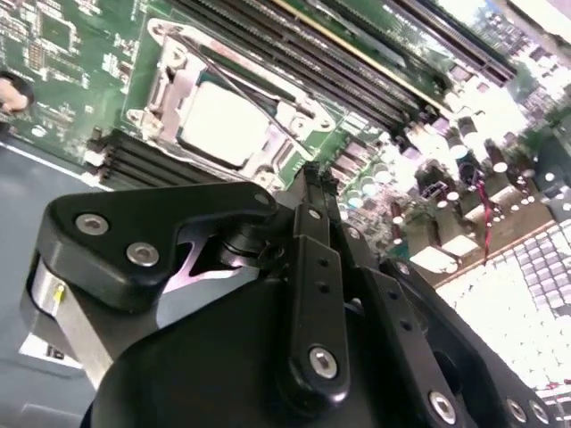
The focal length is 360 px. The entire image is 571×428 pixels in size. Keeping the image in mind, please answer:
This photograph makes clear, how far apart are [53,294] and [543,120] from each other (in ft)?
0.703

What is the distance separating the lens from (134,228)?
3.04 inches

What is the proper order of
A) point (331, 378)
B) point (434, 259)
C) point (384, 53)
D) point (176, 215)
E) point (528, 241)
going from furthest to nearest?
point (434, 259)
point (528, 241)
point (384, 53)
point (176, 215)
point (331, 378)

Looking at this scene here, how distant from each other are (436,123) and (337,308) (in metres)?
0.122

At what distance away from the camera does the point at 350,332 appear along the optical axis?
0.272ft

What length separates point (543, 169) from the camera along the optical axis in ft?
0.615

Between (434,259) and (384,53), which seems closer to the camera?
(384,53)

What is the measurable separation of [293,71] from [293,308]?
131 mm

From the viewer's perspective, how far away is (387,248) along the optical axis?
261 millimetres

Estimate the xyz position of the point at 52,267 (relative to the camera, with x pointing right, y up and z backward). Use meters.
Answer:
(-0.046, -0.011, -0.070)

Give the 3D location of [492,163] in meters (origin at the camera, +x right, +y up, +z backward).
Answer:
(0.111, 0.026, -0.187)

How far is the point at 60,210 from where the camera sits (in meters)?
0.071

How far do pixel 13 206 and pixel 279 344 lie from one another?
216 millimetres

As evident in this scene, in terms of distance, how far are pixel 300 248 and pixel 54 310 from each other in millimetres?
58

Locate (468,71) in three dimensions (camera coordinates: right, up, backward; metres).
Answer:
(0.085, 0.065, -0.161)

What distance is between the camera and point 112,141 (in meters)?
0.208

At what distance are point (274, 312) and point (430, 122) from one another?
0.129 meters

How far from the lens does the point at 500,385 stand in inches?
3.18

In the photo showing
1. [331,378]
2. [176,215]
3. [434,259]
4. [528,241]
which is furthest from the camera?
[434,259]

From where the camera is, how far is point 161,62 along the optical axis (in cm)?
17.2

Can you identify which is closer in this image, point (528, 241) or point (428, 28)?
point (428, 28)

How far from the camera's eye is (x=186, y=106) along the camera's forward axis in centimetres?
18.6

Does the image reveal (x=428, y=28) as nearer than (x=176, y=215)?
No
